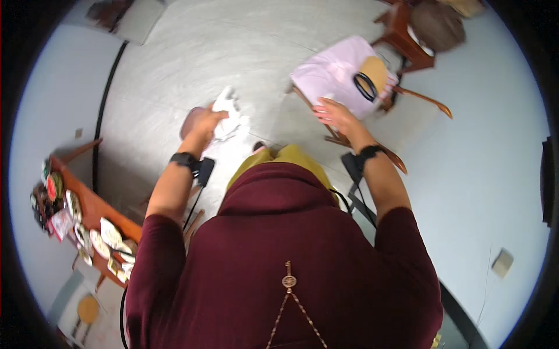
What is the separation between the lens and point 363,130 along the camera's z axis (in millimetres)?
400

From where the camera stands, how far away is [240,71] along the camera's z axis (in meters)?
1.094

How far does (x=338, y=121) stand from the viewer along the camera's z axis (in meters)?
0.452

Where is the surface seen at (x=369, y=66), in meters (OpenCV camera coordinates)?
(0.410, -0.543, 0.633)

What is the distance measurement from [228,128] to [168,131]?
1.089 metres

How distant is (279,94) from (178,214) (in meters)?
1.112

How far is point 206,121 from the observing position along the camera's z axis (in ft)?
1.353

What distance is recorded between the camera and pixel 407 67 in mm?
964

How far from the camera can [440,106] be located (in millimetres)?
540

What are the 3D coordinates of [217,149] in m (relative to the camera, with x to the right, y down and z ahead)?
(-0.484, -0.244, 1.252)

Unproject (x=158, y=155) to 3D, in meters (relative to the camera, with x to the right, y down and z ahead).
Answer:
(-1.077, -0.227, 1.267)

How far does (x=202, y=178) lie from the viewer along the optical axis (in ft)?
1.262

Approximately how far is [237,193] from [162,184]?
0.161m

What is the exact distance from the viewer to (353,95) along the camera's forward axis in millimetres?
773

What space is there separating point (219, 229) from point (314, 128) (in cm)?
117.8

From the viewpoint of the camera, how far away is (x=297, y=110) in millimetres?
1210
